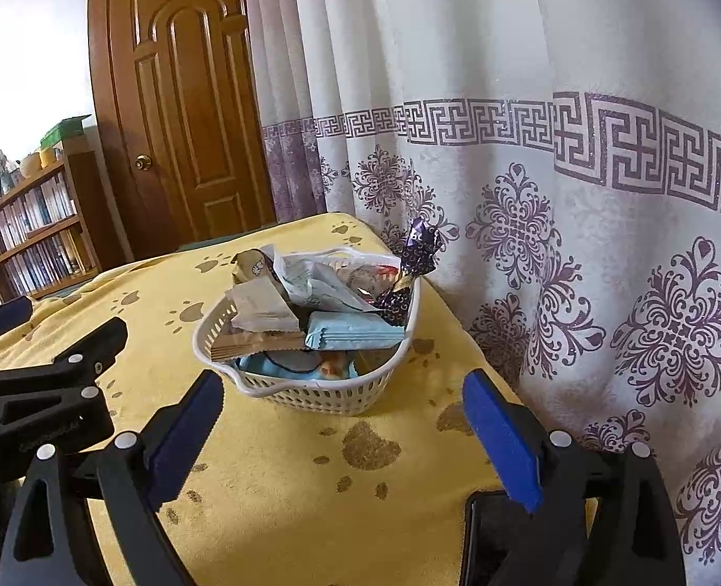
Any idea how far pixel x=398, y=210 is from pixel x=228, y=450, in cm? 54.7 cm.
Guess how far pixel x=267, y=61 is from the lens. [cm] 82.3 cm.
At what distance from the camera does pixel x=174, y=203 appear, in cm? 123.6 cm.
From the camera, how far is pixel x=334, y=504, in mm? 175 mm.
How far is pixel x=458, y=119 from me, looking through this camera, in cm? 27.3 cm.
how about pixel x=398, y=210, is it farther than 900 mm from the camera No.
